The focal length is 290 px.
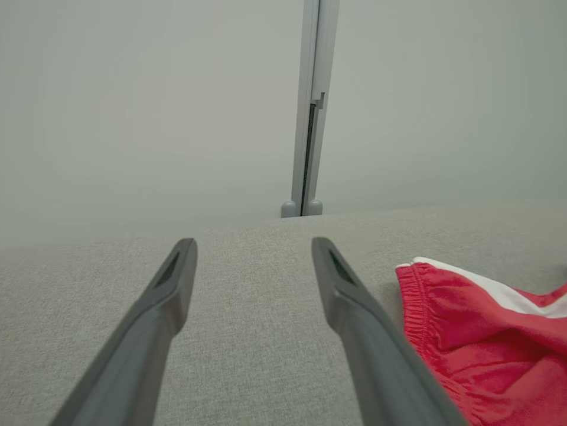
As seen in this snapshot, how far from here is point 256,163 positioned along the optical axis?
0.708 metres

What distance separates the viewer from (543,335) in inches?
7.22

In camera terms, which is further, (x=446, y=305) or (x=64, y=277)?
(x=64, y=277)

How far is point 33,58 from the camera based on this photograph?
504mm

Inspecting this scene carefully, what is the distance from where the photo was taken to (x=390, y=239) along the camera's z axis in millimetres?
382

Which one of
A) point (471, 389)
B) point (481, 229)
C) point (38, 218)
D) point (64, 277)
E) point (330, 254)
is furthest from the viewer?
point (38, 218)

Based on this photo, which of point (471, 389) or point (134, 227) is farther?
point (134, 227)

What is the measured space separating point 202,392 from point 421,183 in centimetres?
81.2

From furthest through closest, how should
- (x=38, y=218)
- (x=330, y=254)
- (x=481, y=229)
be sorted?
(x=38, y=218) > (x=481, y=229) > (x=330, y=254)

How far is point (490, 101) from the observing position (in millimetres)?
763

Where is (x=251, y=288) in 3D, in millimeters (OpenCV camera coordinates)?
(-32, 75, 285)

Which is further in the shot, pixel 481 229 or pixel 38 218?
pixel 38 218

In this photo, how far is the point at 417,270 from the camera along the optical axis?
250 millimetres

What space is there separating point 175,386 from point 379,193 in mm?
743

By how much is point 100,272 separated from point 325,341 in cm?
25.1

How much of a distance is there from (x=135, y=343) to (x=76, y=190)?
729mm

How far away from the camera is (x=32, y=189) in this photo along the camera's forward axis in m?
0.606

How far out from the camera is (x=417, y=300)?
9.19 inches

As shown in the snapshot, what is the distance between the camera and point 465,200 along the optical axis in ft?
2.949

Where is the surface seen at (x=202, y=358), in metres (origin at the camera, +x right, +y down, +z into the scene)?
(-0.062, 0.112, 0.212)

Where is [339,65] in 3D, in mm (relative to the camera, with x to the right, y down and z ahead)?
(119, -318, 647)

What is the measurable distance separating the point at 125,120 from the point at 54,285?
16.69 inches

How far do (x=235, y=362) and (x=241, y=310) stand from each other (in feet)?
0.169
